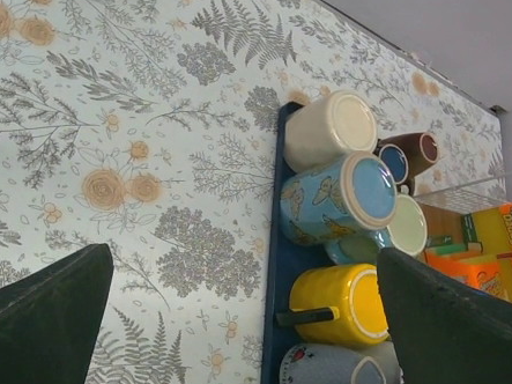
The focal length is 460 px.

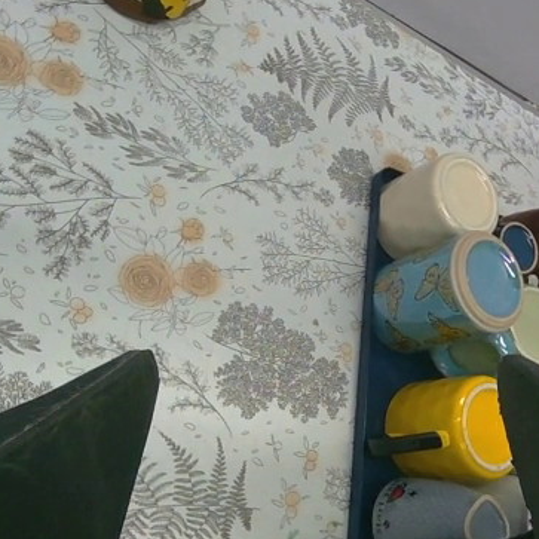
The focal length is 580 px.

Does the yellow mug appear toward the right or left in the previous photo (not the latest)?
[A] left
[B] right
[B] right
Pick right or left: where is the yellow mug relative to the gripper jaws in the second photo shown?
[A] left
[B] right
[B] right
